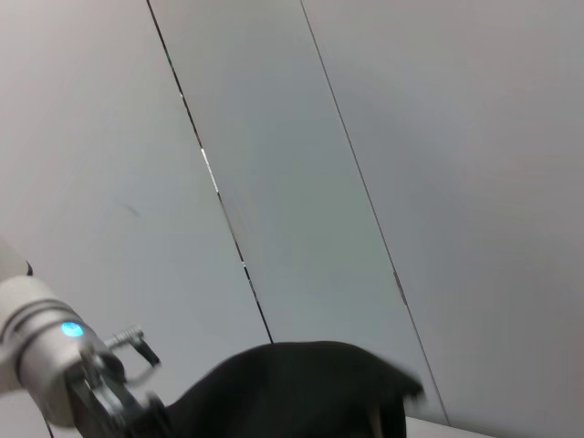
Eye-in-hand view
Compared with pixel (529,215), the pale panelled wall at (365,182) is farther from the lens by 17 cm.
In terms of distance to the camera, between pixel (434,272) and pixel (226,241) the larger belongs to pixel (226,241).
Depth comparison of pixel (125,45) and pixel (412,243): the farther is pixel (125,45).
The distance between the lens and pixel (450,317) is 68 cm.
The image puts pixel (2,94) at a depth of 85 cm.
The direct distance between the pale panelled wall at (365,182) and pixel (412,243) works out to 10 cm.
